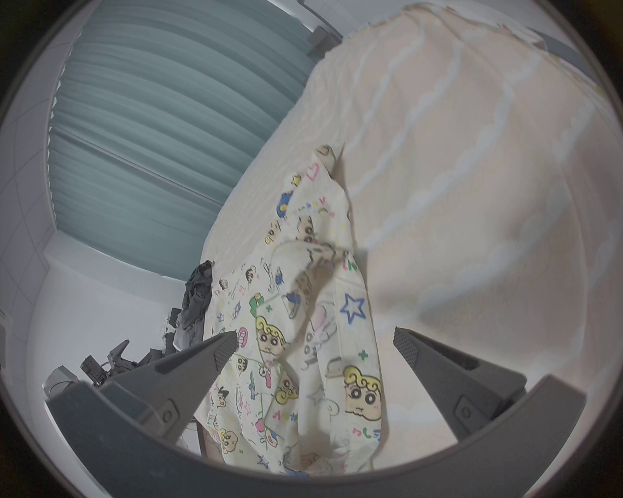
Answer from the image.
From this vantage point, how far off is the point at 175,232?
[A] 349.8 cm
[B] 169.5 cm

[B] 169.5 cm

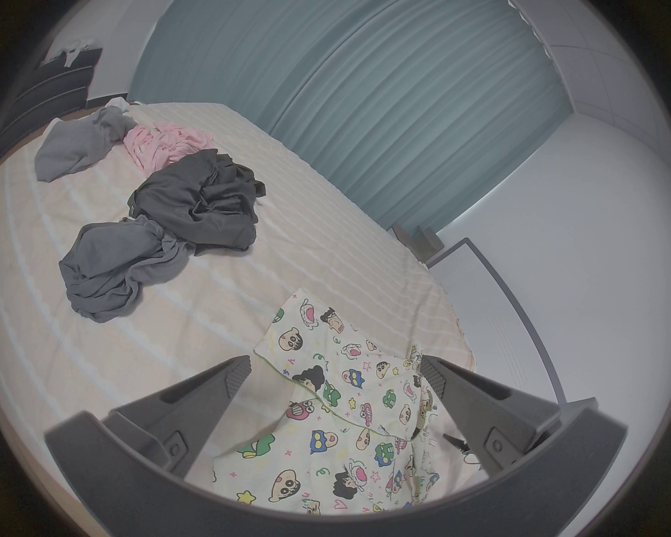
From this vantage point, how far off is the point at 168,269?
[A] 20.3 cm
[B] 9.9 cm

[A] 20.3 cm

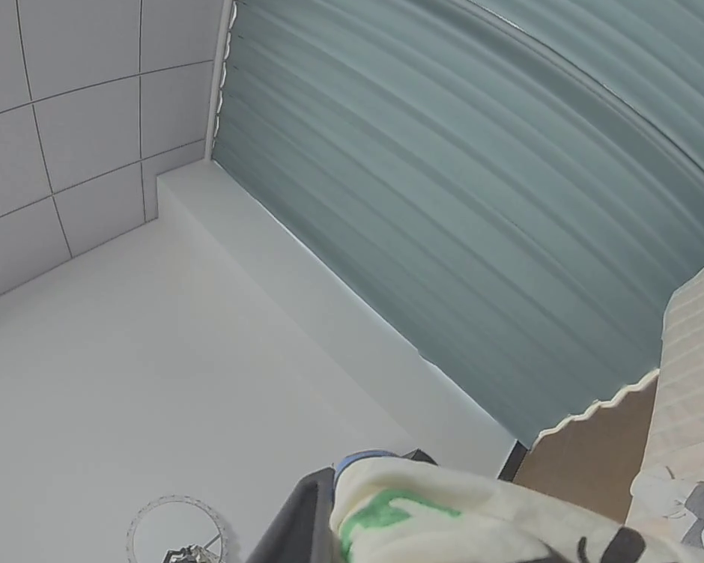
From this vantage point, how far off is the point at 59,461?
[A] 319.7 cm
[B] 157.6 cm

[B] 157.6 cm

